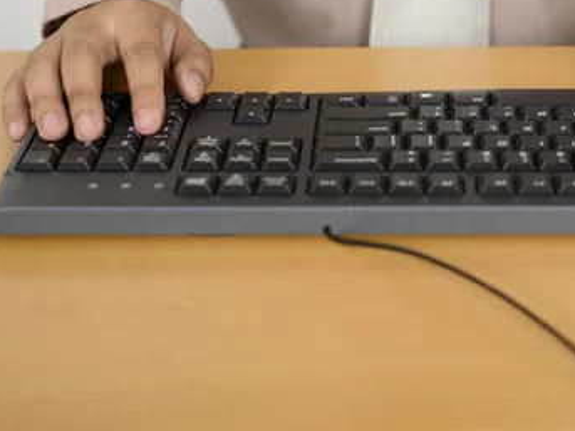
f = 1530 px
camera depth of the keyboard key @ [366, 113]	859 millimeters
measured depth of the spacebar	885 millimeters
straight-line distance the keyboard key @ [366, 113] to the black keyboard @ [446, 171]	76 millimeters
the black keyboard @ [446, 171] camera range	805 millimeters
